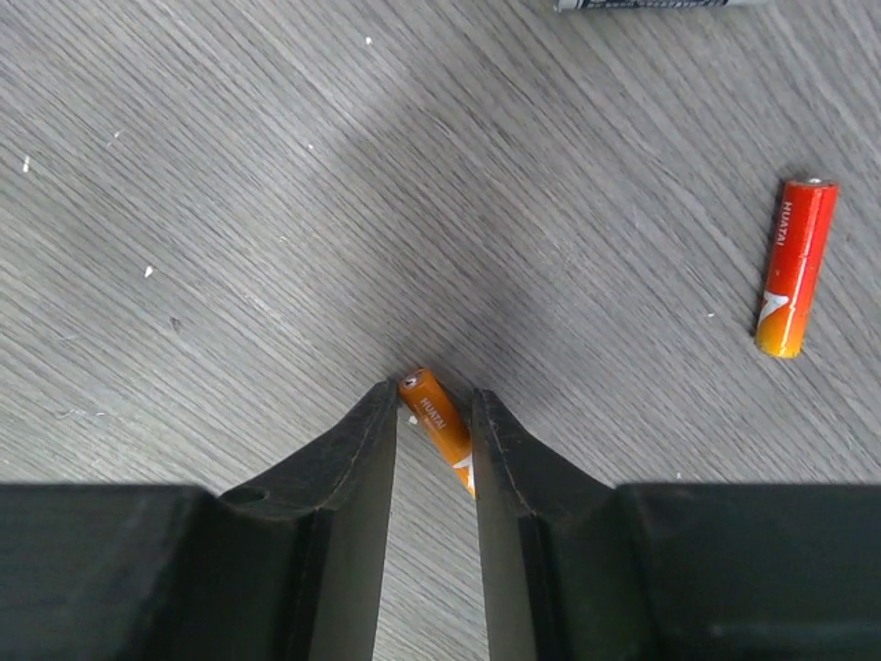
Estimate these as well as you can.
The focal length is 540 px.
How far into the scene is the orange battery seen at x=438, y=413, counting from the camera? 14.4 cm
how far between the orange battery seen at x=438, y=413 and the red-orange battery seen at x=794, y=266 9.3 cm
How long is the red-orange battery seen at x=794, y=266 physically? 4.3 cm
